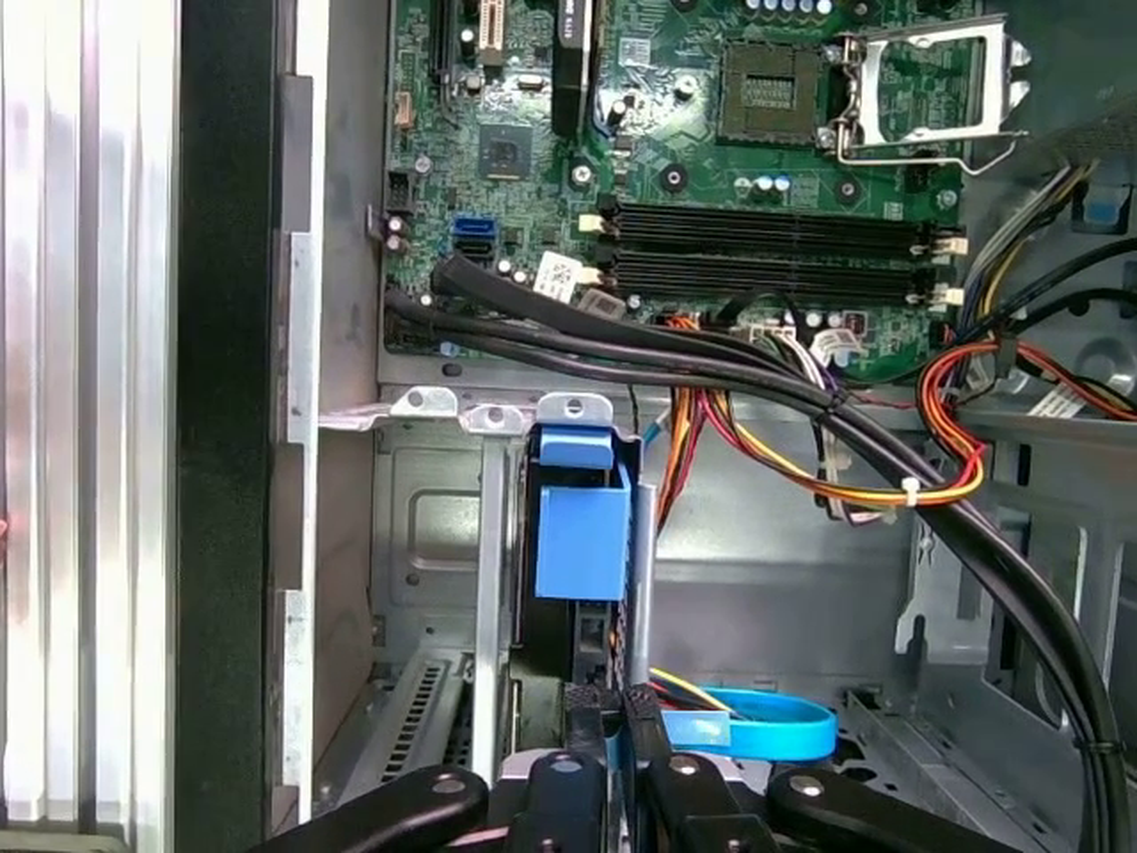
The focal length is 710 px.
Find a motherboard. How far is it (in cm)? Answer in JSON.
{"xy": [626, 155], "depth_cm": 29.4}
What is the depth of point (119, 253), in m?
0.308
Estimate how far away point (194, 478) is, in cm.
14.3
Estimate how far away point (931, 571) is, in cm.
26.8
